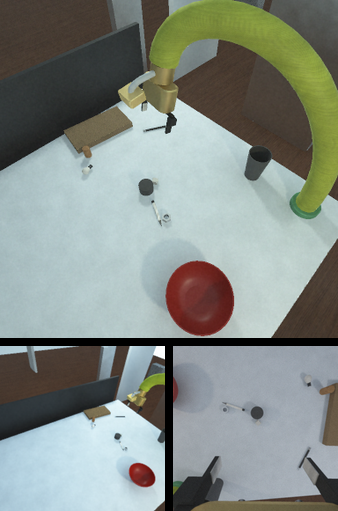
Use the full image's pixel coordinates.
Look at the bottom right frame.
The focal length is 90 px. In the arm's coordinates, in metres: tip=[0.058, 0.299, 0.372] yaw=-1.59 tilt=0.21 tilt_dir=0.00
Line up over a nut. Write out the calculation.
Nut: pixel (223, 408)
Spot straight below the gripper: (257, 427)
Error right in the picture ≈ -0.138 m
Error up in the picture ≈ 0.074 m
Picture right, in the arm's axes = (cos(yaw), sin(yaw)) = (cos(-1.59), sin(-1.59)) = (-0.019, -1.000)
Picture up, in the arm's axes = (-sin(yaw), cos(yaw)) = (1.000, -0.019)
Move = error right × picture right + error up × picture up = -0.138 × (-0.019, -1.000) + 0.074 × (1.000, -0.019) = (0.077, 0.137) m
New position = tip + move = (0.058, 0.299) + (0.077, 0.137) = (0.135, 0.436) m
Distance to move = √(0.077² + 0.137²) = 0.157 m
Lined up already (within 0.02 m)? 0.157 ≥ 0.02, so no
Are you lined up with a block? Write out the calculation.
Block: pixel (257, 422)
Spot straight below the gripper: (257, 427)
Error right in the picture ≈ 0.001 m
Error up in the picture ≈ 0.020 m
Picture right, in the arm's axes = (cos(yaw), sin(yaw)) = (cos(-1.59), sin(-1.59)) = (-0.019, -1.000)
Picture up, in the arm's axes = (-sin(yaw), cos(yaw)) = (1.000, -0.019)
Move = error right × picture right + error up × picture up = 0.001 × (-0.019, -1.000) + 0.020 × (1.000, -0.019) = (0.020, -0.001) m
New position = tip + move = (0.058, 0.299) + (0.020, -0.001) = (0.078, 0.298) m
Distance to move = √(0.020² + (-0.001)²) = 0.02002 m
Lined up (within 0.02 m)? 0.02002 ≥ 0.02, so no
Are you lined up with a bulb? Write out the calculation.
Bulb: pixel (308, 380)
Spot straight below the gripper: (257, 427)
Error right in the picture ≈ 0.184 m
Error up in the picture ≈ 0.182 m
Picture right, in the arm's axes = (cos(yaw), sin(yaw)) = (cos(-1.59), sin(-1.59)) = (-0.019, -1.000)
Picture up, in the arm's axes = (-sin(yaw), cos(yaw)) = (1.000, -0.019)
Move = error right × picture right + error up × picture up = 0.184 × (-0.019, -1.000) + 0.182 × (1.000, -0.019) = (0.179, -0.187) m
New position = tip + move = (0.058, 0.299) + (0.179, -0.187) = (0.237, 0.112) m
Distance to move = √(0.179² + (-0.187)²) = 0.259 m
Lined up (within 0.02 m)? 0.259 ≥ 0.02, so no
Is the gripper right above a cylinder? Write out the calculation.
Cylinder: pixel (257, 412)
Spot straight below the gripper: (257, 427)
Error right in the picture ≈ -0.004 m
Error up in the picture ≈ 0.061 m
Picture right, in the arm's axes = (cos(yaw), sin(yaw)) = (cos(-1.59), sin(-1.59)) = (-0.019, -1.000)
Picture up, in the arm's axes = (-sin(yaw), cos(yaw)) = (1.000, -0.019)
Move = error right × picture right + error up × picture up = -0.004 × (-0.019, -1.000) + 0.061 × (1.000, -0.019) = (0.061, 0.003) m
New position = tip + move = (0.058, 0.299) + (0.061, 0.003) = (0.119, 0.302) m
Distance to move = √(0.061² + 0.003²) = 0.061 m
Lined up (within 0.02 m)? 0.061 ≥ 0.02, so no
